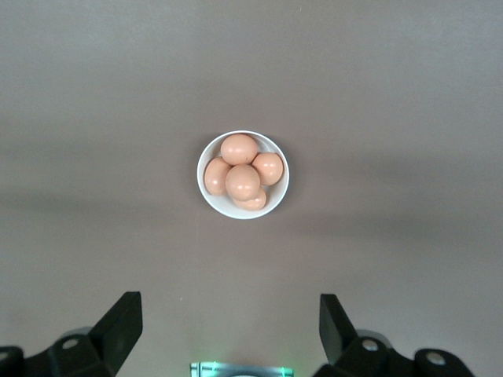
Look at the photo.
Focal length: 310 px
Q: my fingertips and the round white bowl at pixel column 223, row 203, less than 300 millimeters apart?
(A) Yes
(B) No
A: (A)
